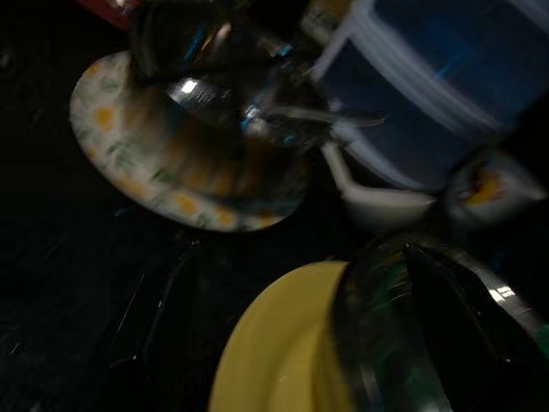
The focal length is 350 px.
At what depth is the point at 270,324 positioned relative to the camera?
19.3 cm

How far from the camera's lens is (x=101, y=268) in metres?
0.182

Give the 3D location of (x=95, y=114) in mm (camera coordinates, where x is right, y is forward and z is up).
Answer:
(-124, 239, 60)

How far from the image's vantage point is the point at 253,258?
0.233 m

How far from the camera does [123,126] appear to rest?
0.804 ft

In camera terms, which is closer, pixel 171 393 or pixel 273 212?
pixel 171 393

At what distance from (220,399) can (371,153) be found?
0.986ft

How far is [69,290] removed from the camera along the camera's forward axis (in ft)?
0.549

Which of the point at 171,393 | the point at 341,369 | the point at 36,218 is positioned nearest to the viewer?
the point at 171,393

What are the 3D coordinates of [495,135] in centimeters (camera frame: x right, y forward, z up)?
(21.7, 34.1, 6.6)

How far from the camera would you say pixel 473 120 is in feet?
1.069

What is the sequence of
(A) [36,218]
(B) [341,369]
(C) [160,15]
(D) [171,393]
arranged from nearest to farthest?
1. (D) [171,393]
2. (B) [341,369]
3. (A) [36,218]
4. (C) [160,15]

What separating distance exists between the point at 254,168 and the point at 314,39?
443 millimetres

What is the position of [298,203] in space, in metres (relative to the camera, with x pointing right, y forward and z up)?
(0.018, 0.276, -0.002)

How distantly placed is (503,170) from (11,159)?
1.472 feet

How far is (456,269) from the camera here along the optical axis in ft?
0.284

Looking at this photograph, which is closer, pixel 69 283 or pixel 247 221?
pixel 69 283

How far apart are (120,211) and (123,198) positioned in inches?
0.40

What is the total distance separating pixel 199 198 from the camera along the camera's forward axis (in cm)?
23.6

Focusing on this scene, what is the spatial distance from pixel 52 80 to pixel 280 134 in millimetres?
170

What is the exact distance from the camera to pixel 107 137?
0.232 meters

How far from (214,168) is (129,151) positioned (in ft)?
0.198

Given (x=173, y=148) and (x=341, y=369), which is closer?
(x=341, y=369)
